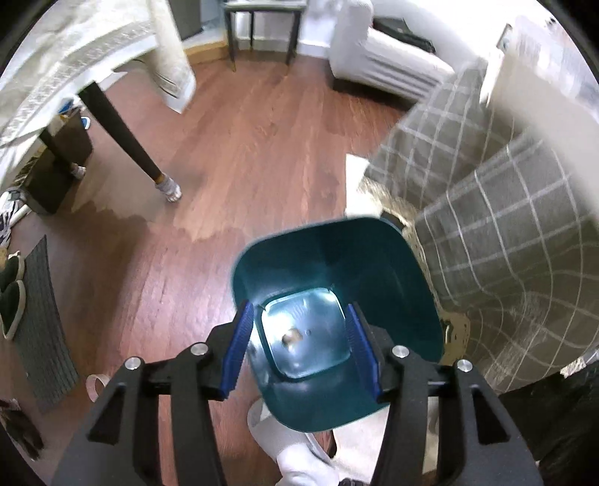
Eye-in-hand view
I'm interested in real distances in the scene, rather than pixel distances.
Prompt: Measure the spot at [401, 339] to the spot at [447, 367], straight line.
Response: approx 287 mm

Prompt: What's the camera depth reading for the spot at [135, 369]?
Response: 55 mm or so.

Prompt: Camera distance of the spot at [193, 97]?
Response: Close to 816 mm.

